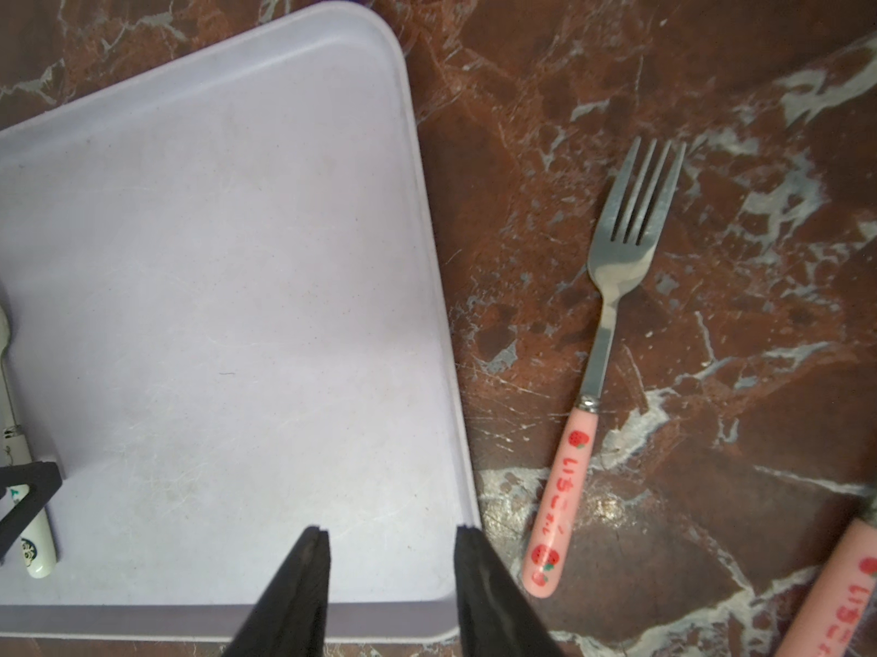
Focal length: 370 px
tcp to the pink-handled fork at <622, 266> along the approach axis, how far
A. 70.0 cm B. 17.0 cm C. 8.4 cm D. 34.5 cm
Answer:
C
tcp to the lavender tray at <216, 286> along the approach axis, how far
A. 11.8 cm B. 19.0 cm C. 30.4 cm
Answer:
A
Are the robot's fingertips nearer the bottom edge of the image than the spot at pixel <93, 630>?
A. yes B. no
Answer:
B
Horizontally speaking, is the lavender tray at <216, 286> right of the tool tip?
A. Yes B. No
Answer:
B
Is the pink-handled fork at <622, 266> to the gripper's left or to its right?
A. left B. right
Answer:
B
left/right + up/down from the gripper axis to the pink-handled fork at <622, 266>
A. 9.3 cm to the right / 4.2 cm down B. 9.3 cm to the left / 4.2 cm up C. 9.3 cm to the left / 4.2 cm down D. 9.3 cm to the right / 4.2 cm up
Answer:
D
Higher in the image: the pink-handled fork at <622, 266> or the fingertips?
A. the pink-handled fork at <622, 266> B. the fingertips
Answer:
A
